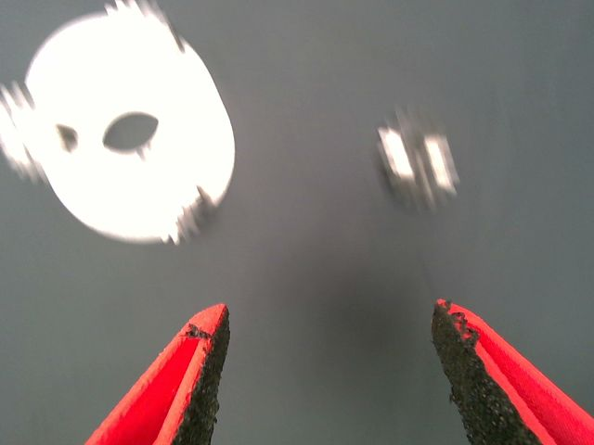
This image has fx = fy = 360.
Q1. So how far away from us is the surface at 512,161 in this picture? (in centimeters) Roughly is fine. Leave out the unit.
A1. 27

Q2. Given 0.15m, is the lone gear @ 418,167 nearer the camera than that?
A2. nope

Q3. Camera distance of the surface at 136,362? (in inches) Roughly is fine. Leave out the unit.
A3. 10

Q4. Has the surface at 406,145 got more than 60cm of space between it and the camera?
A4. nope

